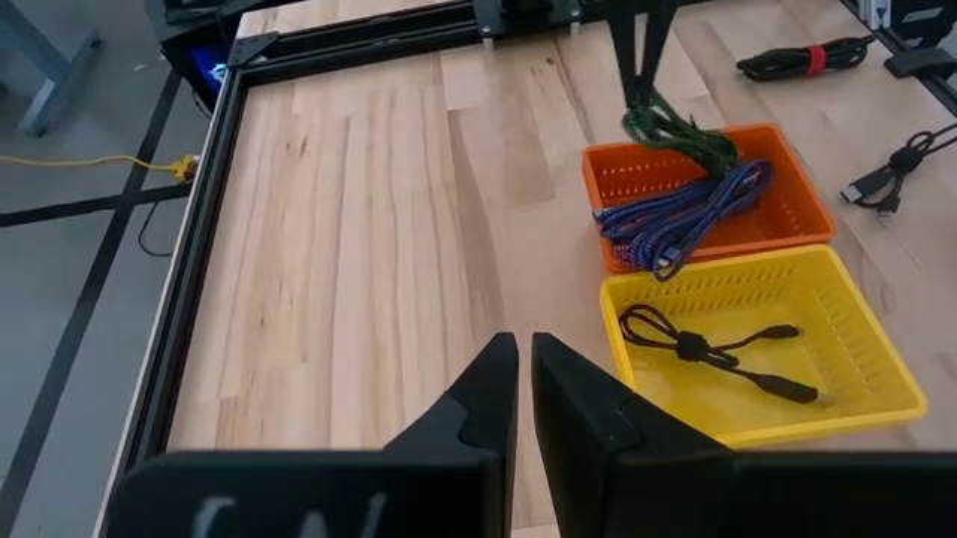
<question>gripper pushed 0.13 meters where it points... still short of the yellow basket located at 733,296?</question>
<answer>yes</answer>
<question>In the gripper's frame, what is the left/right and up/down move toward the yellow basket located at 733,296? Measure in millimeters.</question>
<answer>169 millimeters to the right / 78 millimeters down</answer>
